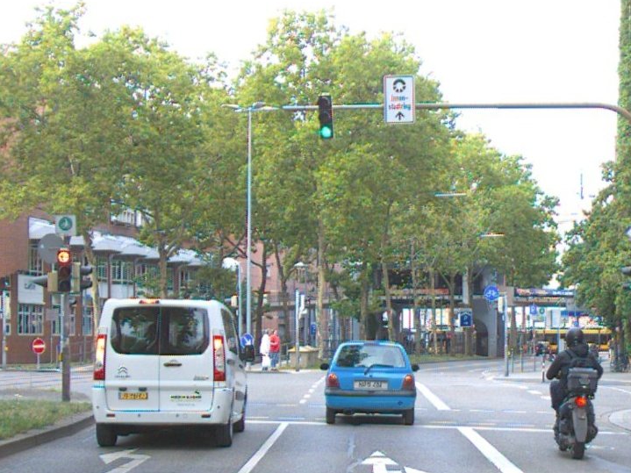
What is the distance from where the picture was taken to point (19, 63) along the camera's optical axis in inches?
2787

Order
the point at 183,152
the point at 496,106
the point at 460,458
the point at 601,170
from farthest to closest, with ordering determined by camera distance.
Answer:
1. the point at 183,152
2. the point at 601,170
3. the point at 496,106
4. the point at 460,458

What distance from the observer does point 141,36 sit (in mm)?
71521

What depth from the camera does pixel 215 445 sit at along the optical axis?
19.5 meters

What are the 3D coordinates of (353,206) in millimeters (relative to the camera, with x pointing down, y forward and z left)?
(-1294, 64939, -1744)

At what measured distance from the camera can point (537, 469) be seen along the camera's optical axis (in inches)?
650

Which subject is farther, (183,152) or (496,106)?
(183,152)

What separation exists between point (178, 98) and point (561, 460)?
5597 cm

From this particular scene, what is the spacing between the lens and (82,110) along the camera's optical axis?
67.6 metres

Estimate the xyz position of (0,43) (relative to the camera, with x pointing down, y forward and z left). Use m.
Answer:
(-8.97, 71.66, 15.40)

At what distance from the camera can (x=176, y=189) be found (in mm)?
77551

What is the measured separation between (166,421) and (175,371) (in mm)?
638

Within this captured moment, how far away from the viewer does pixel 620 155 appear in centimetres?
5754

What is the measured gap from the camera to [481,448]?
19239mm

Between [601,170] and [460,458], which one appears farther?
[601,170]

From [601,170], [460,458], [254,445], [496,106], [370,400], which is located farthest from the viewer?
[601,170]

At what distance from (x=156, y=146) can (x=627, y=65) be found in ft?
77.8

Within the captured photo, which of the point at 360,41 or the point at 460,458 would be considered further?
the point at 360,41

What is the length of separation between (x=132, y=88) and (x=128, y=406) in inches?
2072

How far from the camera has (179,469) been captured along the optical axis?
16.0m

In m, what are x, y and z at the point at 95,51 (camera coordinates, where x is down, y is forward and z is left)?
(-8.08, 66.92, 10.10)

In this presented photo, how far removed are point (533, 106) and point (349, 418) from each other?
6779mm

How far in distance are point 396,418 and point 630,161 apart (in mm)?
34069
